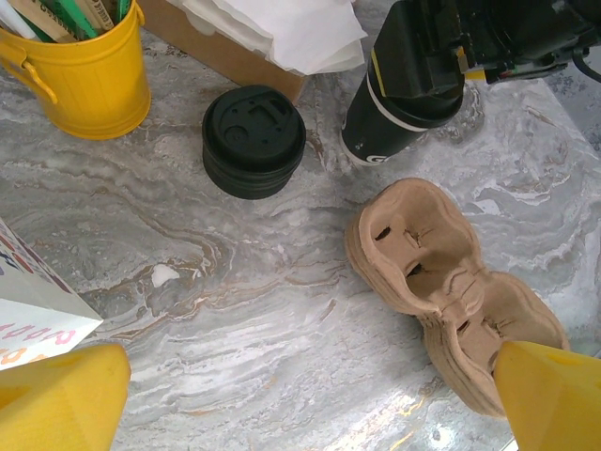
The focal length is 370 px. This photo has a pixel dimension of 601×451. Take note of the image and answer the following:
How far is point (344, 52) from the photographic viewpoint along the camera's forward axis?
0.33 metres

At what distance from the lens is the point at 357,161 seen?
1.281 ft

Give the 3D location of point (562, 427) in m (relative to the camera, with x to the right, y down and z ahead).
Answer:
(0.050, 0.039, 0.071)

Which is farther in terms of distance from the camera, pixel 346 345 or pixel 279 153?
pixel 346 345

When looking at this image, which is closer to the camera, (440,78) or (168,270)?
(440,78)

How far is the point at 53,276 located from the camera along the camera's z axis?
25.5 centimetres

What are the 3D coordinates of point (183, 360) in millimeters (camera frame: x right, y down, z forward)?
(-98, 108, 294)

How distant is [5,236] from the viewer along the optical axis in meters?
0.22

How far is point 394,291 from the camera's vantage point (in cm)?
29.0

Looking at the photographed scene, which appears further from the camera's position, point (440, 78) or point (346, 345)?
point (346, 345)

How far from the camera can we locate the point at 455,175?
1.421ft

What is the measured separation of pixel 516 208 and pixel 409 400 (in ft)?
0.87

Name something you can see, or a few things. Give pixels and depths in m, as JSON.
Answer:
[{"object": "brown pulp carrier", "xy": [442, 282], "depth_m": 0.307}, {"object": "black takeout cup", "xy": [394, 127], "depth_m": 0.303}]

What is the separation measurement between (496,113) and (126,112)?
44.5cm

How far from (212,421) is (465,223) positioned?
0.27 meters

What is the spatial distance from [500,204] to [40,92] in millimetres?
464

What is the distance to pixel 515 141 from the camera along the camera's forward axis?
1.572 feet

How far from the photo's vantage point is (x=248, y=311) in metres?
0.32
